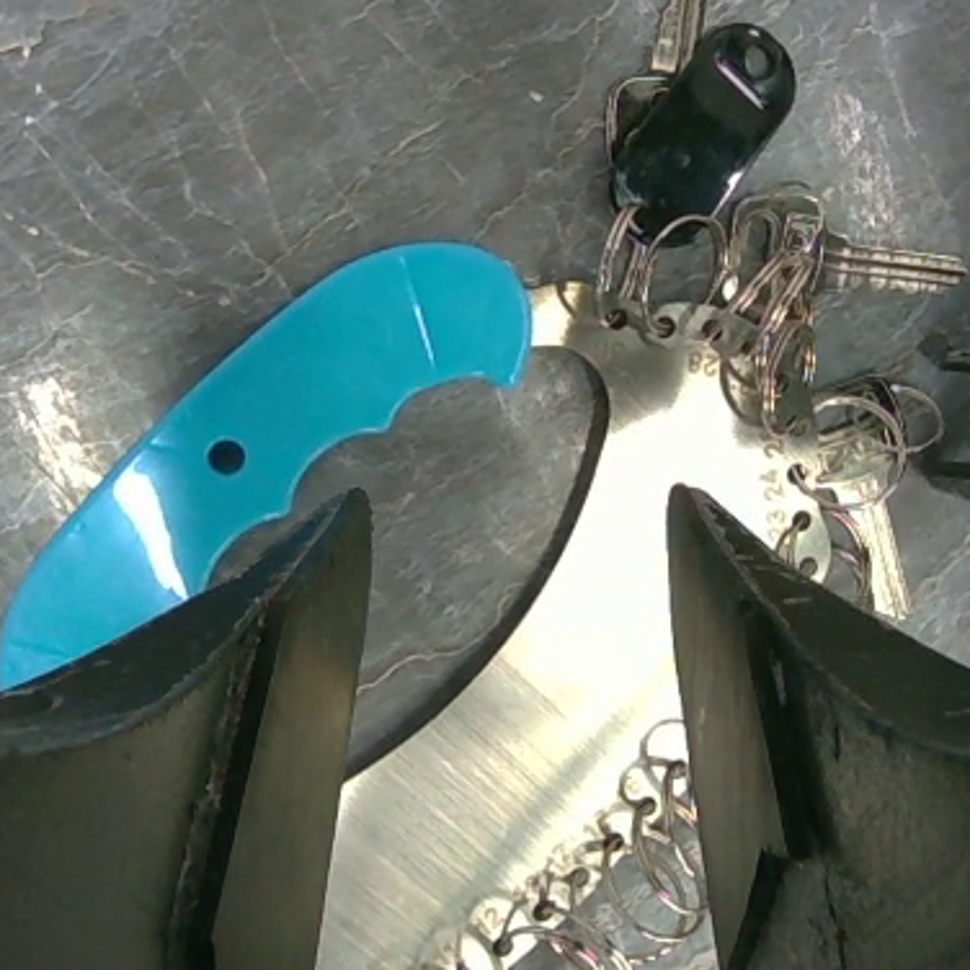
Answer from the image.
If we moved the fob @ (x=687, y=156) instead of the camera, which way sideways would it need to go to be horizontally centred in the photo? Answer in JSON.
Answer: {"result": "left"}
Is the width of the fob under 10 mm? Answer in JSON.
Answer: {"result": false}
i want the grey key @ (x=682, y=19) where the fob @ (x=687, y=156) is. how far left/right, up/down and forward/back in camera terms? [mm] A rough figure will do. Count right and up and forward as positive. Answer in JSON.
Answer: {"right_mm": 0, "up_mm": -27, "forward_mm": -3}
